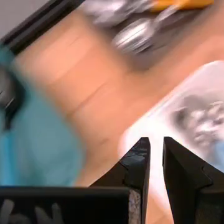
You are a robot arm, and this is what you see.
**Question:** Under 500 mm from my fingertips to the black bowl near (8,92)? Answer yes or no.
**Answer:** yes

